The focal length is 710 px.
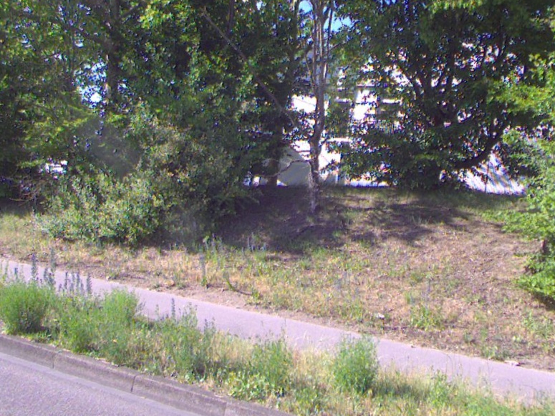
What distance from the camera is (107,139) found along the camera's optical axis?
568 inches

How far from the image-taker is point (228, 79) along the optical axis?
633 inches

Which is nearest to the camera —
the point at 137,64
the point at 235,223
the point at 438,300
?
the point at 438,300

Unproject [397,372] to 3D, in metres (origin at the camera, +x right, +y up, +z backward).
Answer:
(1.13, -1.50, -6.65)

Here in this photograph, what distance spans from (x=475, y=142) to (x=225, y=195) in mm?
6117

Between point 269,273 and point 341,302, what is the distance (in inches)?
69.4

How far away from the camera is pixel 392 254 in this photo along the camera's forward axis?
1229 centimetres

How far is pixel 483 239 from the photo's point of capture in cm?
1258

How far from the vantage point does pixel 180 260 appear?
42.7 ft

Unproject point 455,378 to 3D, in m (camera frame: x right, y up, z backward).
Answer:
(1.63, -1.50, -6.44)

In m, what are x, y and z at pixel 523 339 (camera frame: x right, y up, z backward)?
(3.21, -1.66, -9.26)

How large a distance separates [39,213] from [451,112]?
9794 mm

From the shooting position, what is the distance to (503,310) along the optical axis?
10222 mm

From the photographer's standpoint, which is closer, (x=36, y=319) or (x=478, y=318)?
(x=36, y=319)

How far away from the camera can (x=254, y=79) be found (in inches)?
637

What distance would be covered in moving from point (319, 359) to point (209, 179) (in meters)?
7.93

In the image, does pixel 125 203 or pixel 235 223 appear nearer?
pixel 125 203

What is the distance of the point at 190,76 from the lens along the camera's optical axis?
16.8 meters

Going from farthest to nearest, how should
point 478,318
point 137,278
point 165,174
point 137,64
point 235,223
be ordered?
point 137,64, point 235,223, point 165,174, point 137,278, point 478,318

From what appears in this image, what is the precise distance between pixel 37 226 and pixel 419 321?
9.19 metres

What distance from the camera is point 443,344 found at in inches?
364

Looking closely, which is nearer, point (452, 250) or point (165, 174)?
point (452, 250)

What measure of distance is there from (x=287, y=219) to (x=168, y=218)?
239 centimetres
